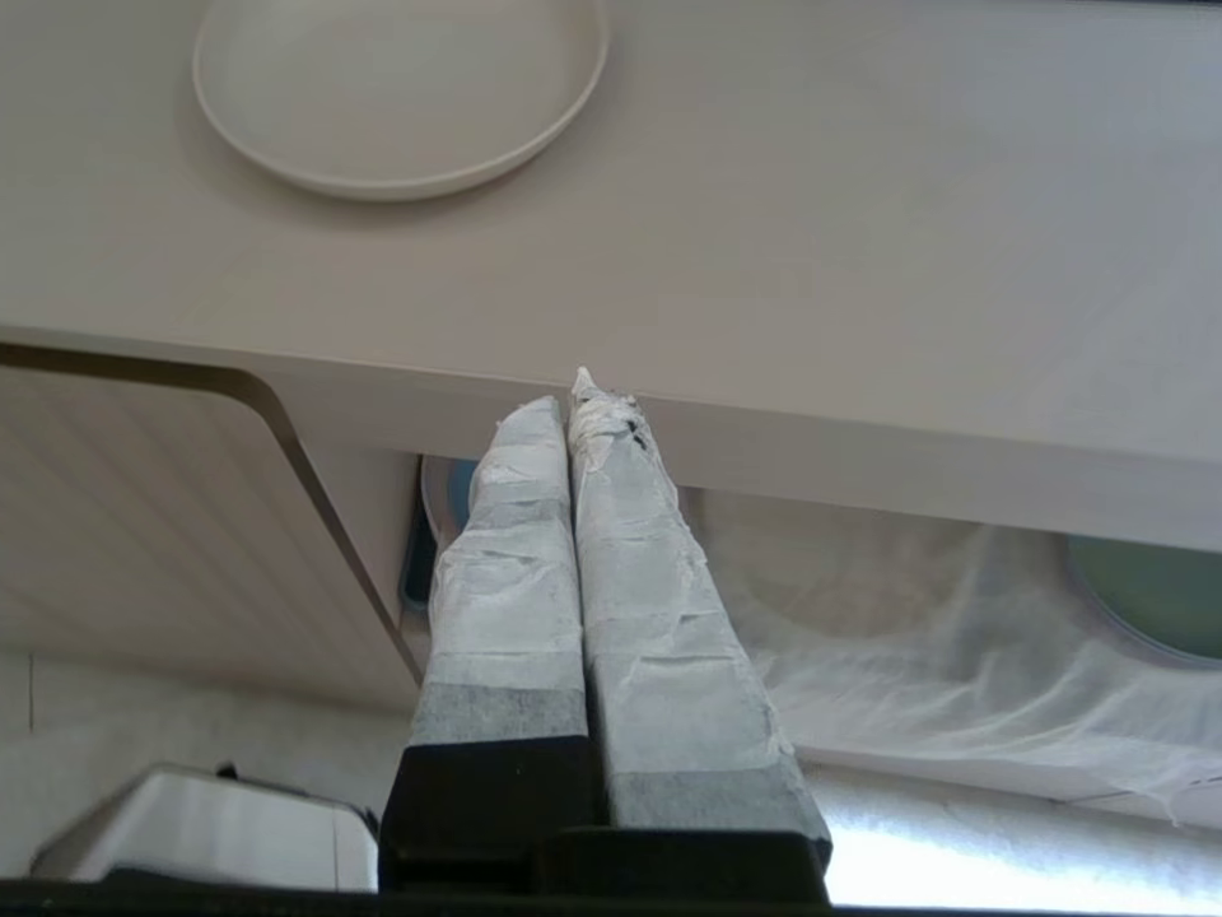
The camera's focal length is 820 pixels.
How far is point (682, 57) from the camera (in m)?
0.423
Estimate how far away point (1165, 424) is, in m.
0.315
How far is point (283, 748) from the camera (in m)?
1.170
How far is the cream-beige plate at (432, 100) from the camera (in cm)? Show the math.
Physical size ≈ 19.1 cm
Edge pixels: (200, 100), (586, 100)
Size in pixels = 586 - 200 = 386 px
Depth = focal length * physical size / size in pixels = 820 * 19.1 / 386 = 40.6 cm
